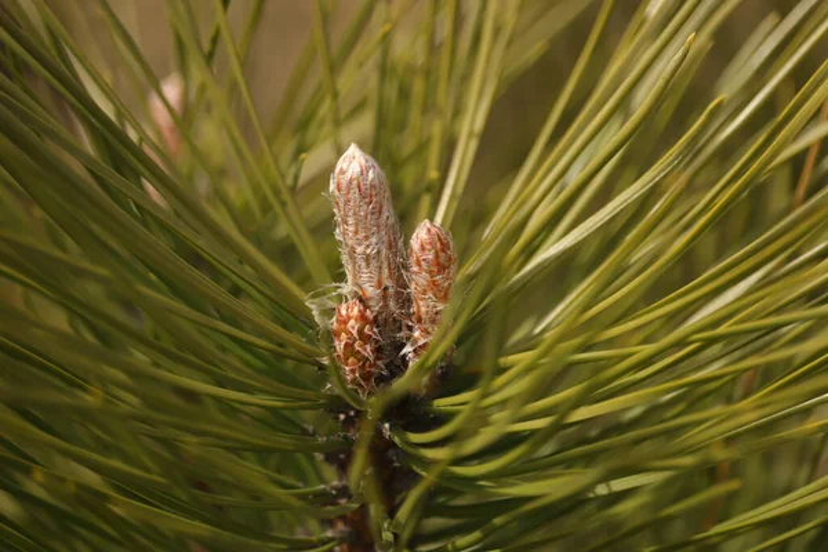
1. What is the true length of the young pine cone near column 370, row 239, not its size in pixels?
3.0 cm
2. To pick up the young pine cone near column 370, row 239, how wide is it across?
0.9 cm
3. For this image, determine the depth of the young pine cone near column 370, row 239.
20.4 cm
